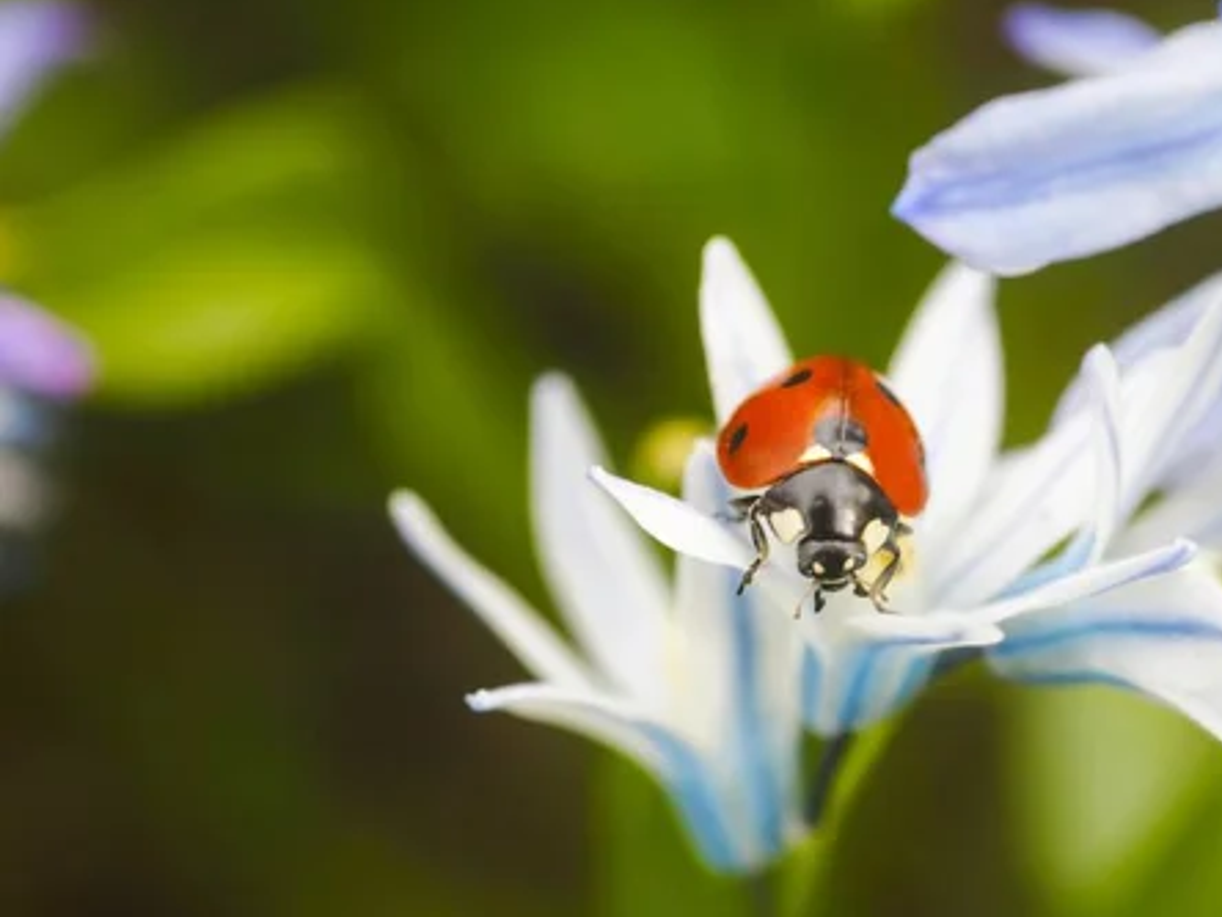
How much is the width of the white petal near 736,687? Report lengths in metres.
roughly 0.003 m
